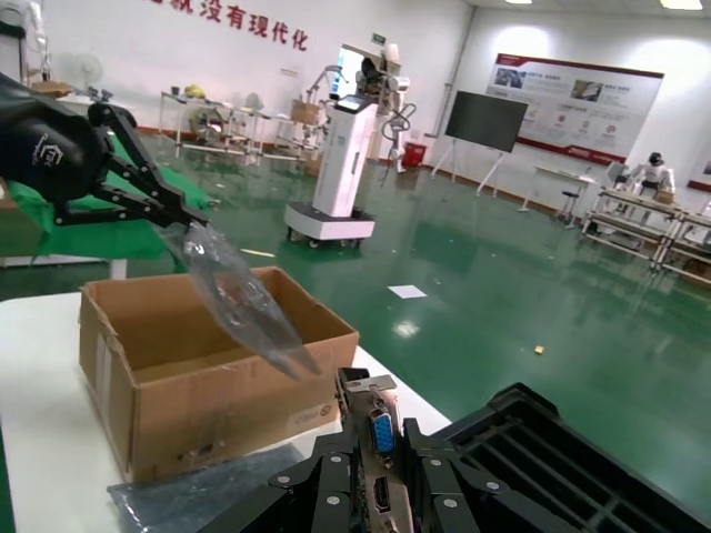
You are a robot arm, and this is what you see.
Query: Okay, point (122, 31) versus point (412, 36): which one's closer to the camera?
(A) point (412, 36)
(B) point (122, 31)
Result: (B) point (122, 31)
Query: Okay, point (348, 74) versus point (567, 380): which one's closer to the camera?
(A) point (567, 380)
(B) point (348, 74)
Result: (A) point (567, 380)
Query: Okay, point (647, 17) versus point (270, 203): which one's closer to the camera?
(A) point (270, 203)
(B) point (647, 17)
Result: (A) point (270, 203)
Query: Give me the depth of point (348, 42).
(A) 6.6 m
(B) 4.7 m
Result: (A) 6.6 m
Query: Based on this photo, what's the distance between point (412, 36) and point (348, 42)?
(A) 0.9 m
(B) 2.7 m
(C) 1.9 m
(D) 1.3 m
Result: (D) 1.3 m
